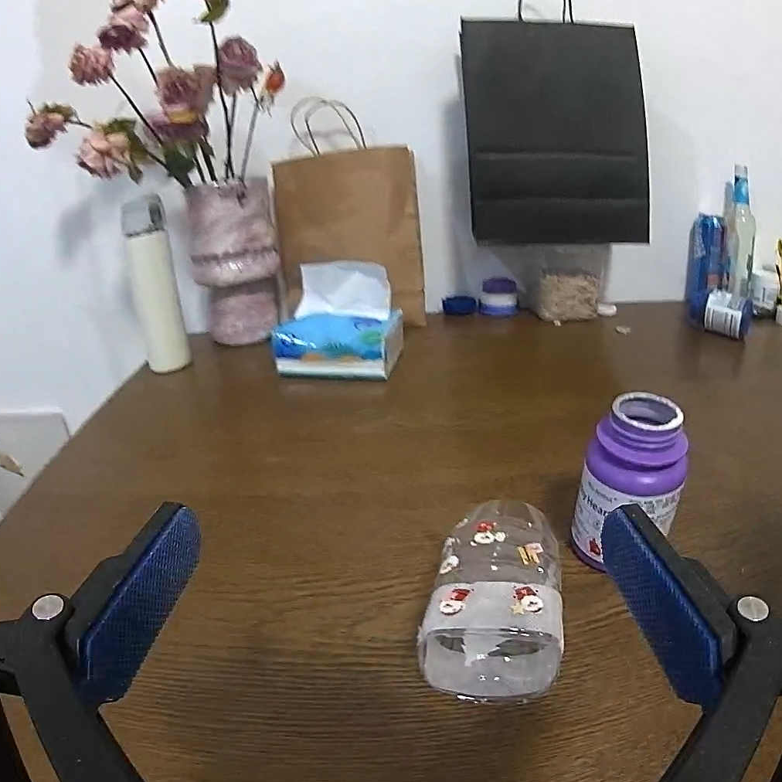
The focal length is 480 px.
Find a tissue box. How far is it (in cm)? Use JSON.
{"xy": [323, 345], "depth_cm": 52.2}
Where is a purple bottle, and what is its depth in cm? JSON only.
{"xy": [636, 453], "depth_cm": 22.5}
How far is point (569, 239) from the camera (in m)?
0.600
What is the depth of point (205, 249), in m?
0.601
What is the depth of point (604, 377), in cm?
50.3
